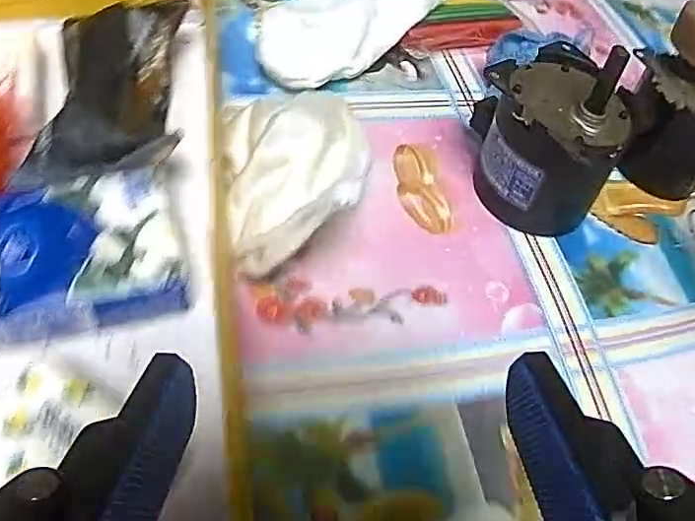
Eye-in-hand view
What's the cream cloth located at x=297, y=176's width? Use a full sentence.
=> The cream cloth located at x=297, y=176 has a width of 5.0 cm.
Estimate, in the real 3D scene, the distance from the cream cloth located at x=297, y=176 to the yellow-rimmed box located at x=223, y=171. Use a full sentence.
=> The cream cloth located at x=297, y=176 and the yellow-rimmed box sit about 2.6 cm from each other.
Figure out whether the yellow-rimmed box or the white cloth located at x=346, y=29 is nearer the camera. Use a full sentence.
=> In the comparison between the white cloth located at x=346, y=29 and the yellow-rimmed box, the closer to the camera is the yellow-rimmed box.
